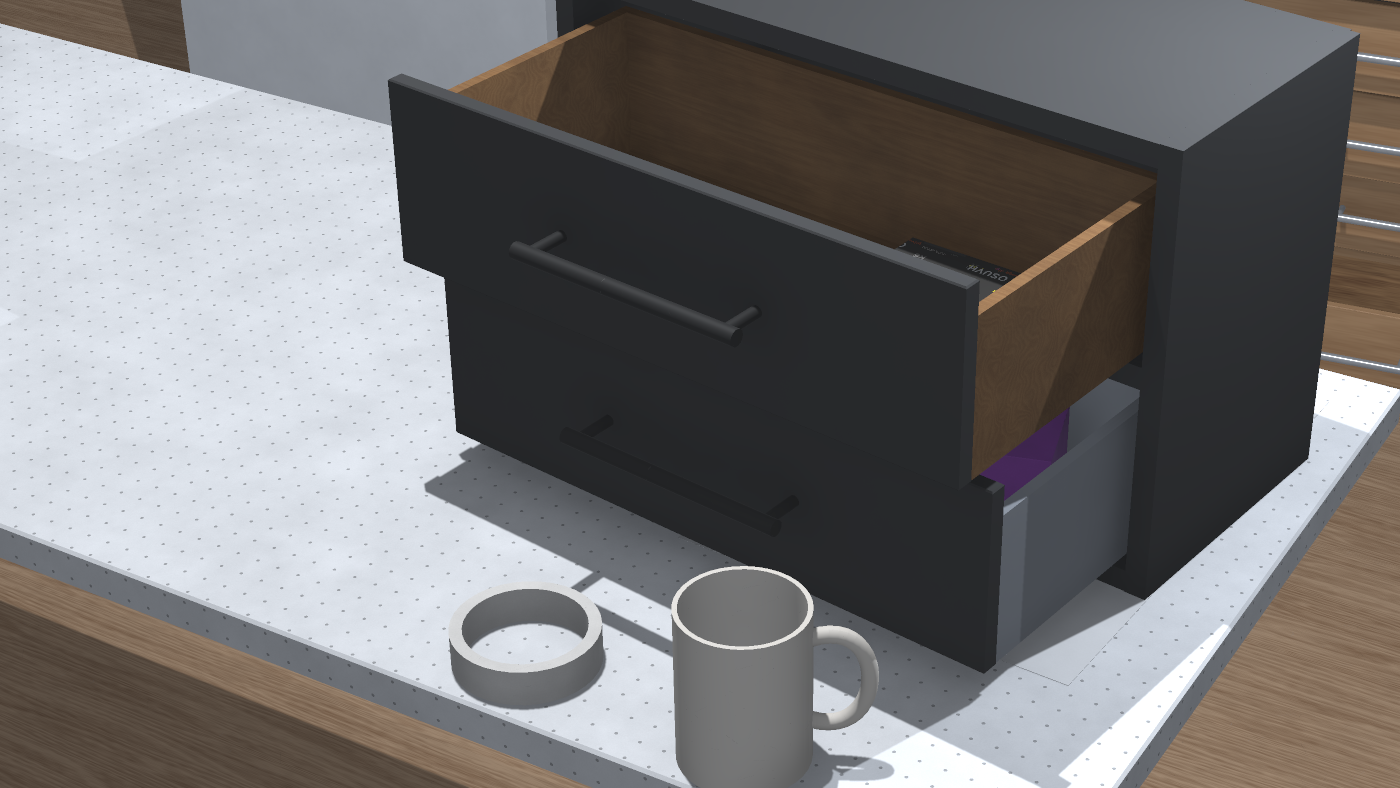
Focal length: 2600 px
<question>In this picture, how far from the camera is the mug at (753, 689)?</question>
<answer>Approx. 1.41 m.</answer>
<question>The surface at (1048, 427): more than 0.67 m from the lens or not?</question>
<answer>Yes.</answer>
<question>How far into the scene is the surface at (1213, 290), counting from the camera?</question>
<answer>Approx. 1.54 m.</answer>
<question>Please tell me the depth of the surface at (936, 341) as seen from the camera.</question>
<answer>Approx. 1.38 m.</answer>
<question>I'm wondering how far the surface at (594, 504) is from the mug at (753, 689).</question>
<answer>Approx. 0.32 m.</answer>
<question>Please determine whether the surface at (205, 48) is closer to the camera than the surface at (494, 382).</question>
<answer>No.</answer>
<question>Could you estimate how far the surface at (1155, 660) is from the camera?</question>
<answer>Approx. 1.55 m.</answer>
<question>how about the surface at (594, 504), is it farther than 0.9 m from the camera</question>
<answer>Yes.</answer>
